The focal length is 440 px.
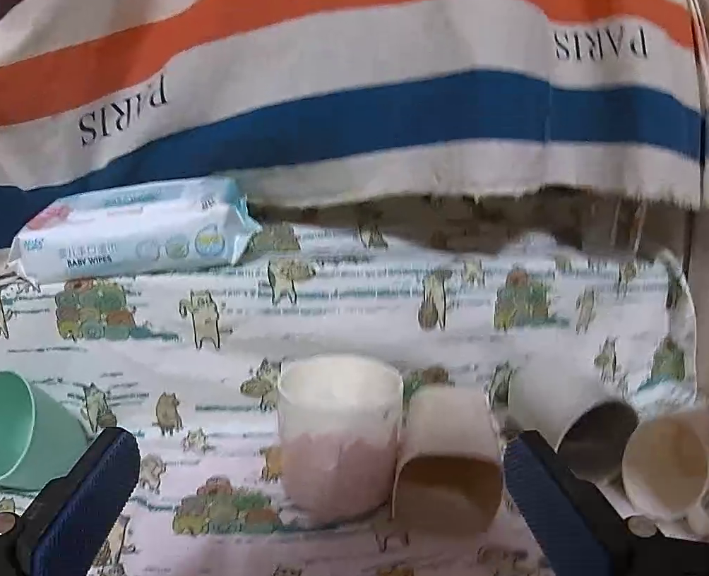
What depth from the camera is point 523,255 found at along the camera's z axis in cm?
42.3

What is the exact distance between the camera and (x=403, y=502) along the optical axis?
10.76 inches

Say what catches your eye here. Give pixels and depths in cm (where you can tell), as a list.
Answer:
- green cup (14, 428): 26.0 cm
- baby wipes pack (138, 237): 30.1 cm
- white face mug (674, 463): 23.7 cm
- striped hanging cloth (251, 11): 32.7 cm
- grey cup (579, 424)
- beige cup (450, 463)

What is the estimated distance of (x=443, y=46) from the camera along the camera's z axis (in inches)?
13.03

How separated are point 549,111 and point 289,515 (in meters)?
0.422

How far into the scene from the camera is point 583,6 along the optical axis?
0.355 metres

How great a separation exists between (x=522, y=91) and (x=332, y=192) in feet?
0.659

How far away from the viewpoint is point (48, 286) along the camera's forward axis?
29.2cm

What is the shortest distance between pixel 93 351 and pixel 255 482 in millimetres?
172

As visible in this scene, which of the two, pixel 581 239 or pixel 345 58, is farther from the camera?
pixel 581 239

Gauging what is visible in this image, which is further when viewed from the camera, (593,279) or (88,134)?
(593,279)

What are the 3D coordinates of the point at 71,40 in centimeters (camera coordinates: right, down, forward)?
(-24.9, -23.0, 28.5)

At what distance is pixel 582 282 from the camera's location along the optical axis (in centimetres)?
42.1

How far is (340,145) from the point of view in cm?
38.0

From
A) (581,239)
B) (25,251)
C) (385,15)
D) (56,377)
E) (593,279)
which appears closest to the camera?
(25,251)

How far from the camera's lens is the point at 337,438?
24.6 centimetres

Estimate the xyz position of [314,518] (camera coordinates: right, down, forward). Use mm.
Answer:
(-25, 155, 263)

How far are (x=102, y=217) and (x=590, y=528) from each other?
358 millimetres
